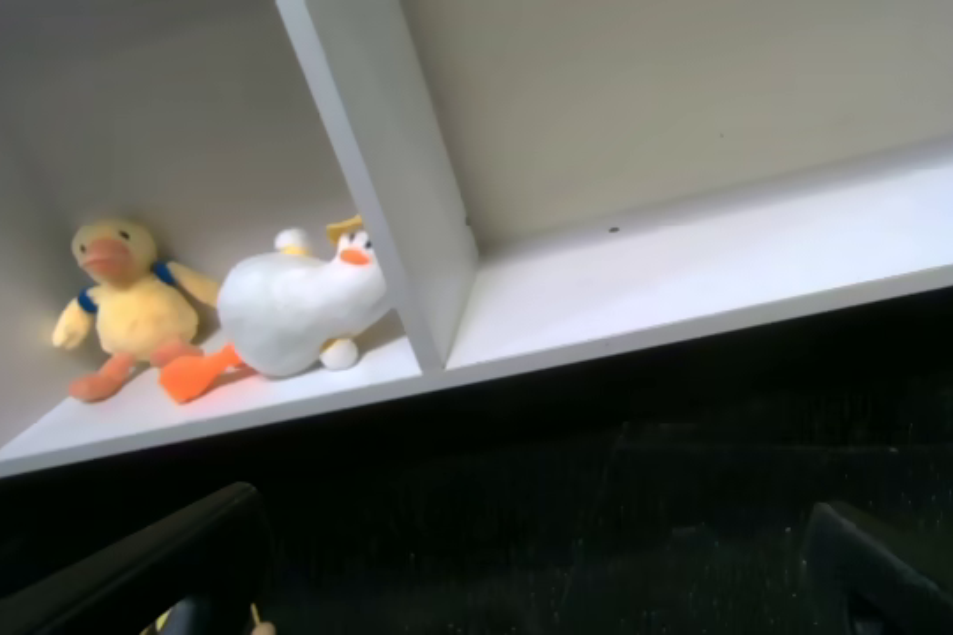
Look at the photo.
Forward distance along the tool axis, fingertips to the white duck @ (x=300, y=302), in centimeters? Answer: 22.5 cm.
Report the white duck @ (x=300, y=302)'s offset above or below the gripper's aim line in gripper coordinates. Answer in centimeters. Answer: Down 7.5 cm.
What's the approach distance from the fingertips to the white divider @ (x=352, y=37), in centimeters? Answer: 25.1 cm.
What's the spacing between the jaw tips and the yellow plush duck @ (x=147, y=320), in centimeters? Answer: 42.7 cm.
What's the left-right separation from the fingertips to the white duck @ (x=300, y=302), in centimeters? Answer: Left 14.5 cm.
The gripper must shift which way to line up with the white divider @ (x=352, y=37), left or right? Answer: Left.
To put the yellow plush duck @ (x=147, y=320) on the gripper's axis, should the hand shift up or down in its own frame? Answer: Down.
